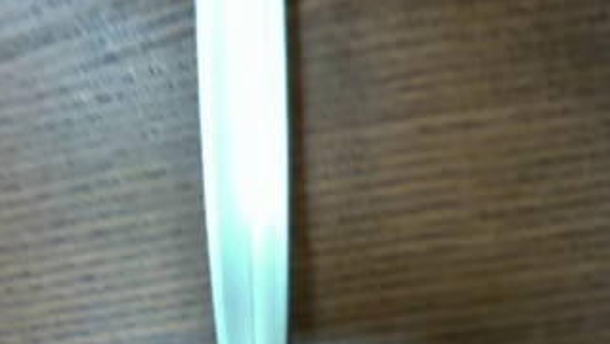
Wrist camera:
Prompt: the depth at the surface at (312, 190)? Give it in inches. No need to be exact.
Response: 3 in

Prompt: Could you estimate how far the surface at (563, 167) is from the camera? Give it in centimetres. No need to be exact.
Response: 8 cm

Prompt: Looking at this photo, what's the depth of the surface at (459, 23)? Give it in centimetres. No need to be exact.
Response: 8 cm

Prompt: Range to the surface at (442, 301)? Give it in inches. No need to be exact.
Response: 4 in

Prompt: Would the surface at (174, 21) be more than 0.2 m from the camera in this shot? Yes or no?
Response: No

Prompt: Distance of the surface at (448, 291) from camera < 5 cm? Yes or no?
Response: No

